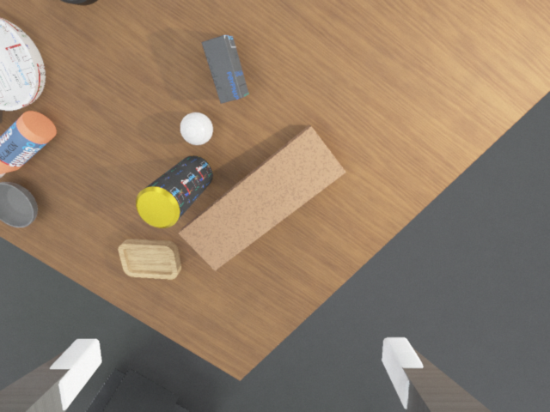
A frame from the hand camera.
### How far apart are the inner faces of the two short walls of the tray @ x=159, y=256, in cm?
8.2 centimetres

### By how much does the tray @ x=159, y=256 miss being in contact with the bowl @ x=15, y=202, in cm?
14.3 centimetres

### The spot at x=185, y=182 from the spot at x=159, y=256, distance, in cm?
21.2 centimetres

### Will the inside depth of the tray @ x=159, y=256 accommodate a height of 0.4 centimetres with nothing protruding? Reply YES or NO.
YES

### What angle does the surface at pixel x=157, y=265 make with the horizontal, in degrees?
0°

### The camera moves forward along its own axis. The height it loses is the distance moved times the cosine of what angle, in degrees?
26°

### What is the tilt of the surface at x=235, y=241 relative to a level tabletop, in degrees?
10°

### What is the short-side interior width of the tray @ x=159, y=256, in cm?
4.9 centimetres

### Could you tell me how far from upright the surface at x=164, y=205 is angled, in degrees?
90°

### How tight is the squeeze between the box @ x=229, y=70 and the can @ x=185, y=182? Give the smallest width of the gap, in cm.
9.3 centimetres

